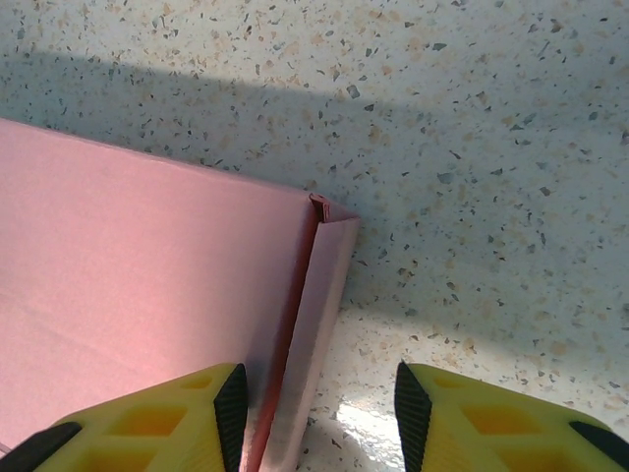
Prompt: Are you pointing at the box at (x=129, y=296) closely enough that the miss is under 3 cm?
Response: No.

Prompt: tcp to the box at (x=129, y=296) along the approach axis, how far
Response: Around 0.020 m.

